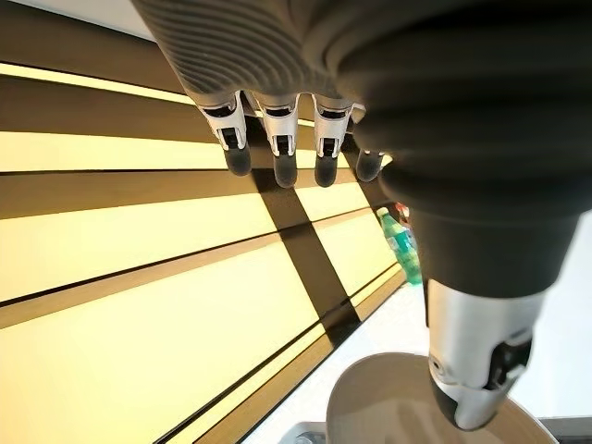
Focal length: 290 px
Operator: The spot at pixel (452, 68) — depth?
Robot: 2.0 in
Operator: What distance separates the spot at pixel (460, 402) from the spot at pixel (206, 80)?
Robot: 4.7 in
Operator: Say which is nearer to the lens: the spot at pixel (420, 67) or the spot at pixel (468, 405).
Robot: the spot at pixel (420, 67)
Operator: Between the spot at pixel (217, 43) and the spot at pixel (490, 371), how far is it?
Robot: 4.3 in
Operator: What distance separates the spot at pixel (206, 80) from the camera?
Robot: 3.6 in
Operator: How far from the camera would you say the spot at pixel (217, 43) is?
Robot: 3.0 in
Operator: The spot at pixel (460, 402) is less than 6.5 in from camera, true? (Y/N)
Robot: Y
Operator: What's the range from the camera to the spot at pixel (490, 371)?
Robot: 2.8 in
